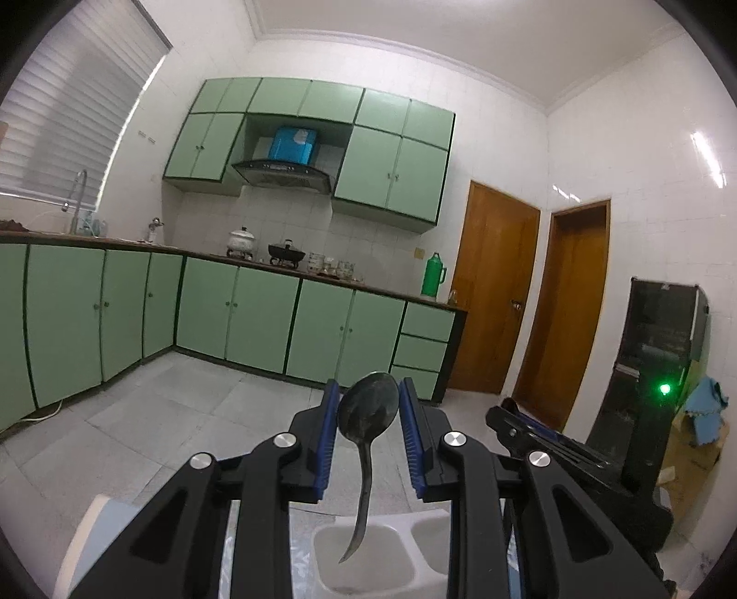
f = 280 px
Give me the depth of the surface at (577,222). -> 2.16 meters.
depth from camera for the surface at (495,252) -> 2.56 meters.
the depth at the surface at (465,257)? -> 2.54 meters.
How far is it from the surface at (366,290) over to the surface at (373,237)? -> 0.73 meters.
